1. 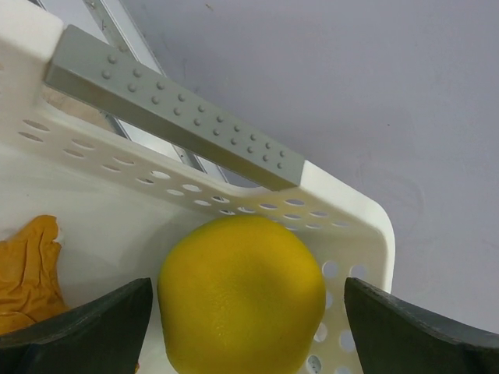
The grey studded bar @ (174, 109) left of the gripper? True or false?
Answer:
True.
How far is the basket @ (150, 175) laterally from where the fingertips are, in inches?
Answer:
Left: 1.5 inches.
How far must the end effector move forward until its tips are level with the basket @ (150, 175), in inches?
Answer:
0.8 inches.
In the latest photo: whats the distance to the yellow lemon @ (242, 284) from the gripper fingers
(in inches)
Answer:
0.7 inches.
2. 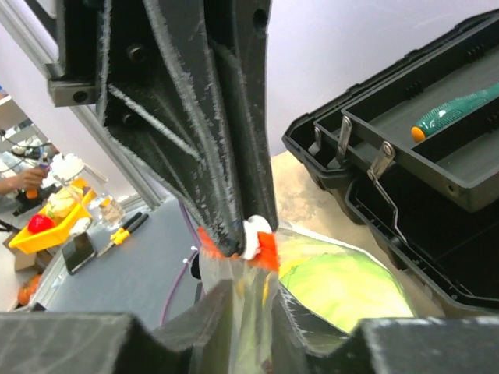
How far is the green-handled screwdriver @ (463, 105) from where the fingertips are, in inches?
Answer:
8.4 inches.
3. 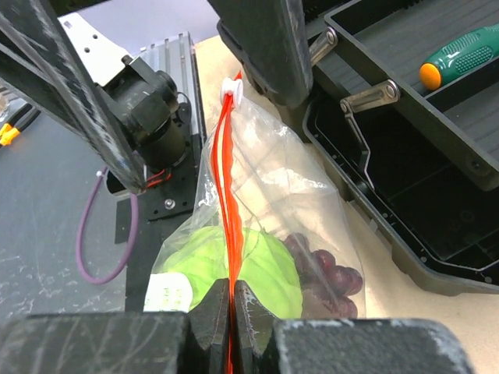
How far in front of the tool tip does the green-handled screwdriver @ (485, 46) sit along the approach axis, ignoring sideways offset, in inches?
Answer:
4.3 inches.
